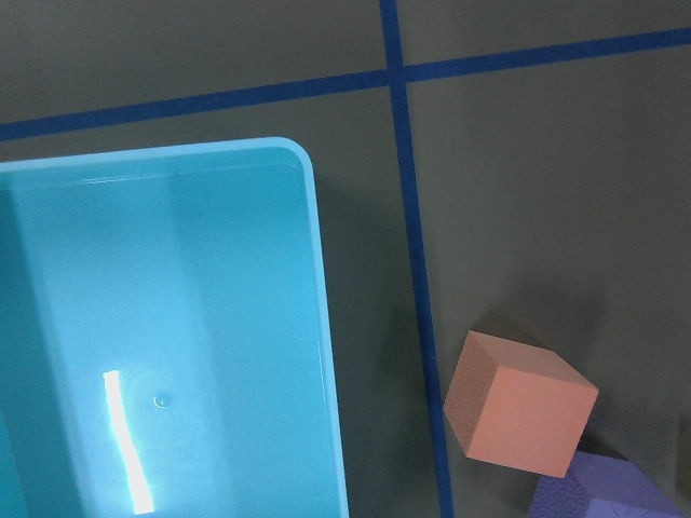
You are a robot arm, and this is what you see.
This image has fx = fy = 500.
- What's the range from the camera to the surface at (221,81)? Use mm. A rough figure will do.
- 300 millimeters.
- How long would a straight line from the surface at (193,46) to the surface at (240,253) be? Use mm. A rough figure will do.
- Close to 125 millimeters.
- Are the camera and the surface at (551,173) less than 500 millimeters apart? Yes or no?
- yes
